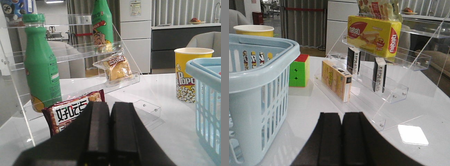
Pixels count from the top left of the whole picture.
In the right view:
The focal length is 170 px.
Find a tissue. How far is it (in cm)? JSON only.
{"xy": [379, 74], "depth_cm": 39.9}
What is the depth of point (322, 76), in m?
0.603
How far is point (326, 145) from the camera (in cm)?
8.1
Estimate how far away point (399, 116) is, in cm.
46.5
